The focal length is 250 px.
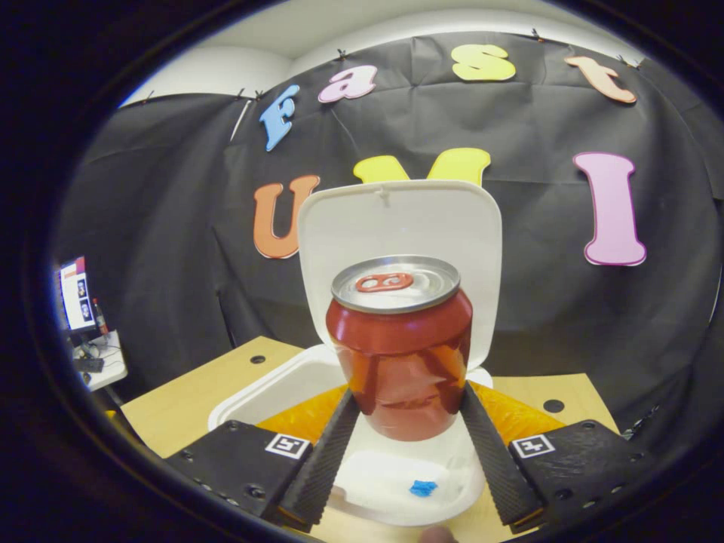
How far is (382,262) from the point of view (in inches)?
4.42

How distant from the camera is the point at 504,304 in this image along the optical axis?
0.461m

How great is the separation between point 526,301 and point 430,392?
18.69 inches

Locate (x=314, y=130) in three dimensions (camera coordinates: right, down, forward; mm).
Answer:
(-192, -542, 681)

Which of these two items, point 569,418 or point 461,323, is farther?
point 569,418

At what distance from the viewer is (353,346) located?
0.087 metres

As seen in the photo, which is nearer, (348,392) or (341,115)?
(348,392)

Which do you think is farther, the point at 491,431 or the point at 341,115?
the point at 341,115

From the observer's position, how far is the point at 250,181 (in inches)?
34.05

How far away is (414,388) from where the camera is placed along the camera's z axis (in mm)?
87

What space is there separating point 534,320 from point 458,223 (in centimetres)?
43.4

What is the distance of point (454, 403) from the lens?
0.341ft

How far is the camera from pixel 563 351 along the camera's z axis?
40.5 cm

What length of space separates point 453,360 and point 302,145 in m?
0.863

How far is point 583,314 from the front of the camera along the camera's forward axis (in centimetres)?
36.0

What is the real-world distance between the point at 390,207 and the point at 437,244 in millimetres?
53

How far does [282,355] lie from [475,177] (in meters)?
0.831

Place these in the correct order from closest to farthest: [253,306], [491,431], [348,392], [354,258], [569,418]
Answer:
[491,431] < [348,392] < [354,258] < [569,418] < [253,306]

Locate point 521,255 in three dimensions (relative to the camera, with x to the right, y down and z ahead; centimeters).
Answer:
(33.4, -4.4, 42.8)

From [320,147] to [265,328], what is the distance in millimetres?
791

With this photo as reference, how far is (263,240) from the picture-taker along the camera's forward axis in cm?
82.9

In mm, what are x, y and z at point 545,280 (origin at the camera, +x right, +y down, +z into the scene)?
(387, 19, 403)

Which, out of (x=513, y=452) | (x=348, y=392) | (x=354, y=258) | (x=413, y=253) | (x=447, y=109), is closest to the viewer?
(x=513, y=452)
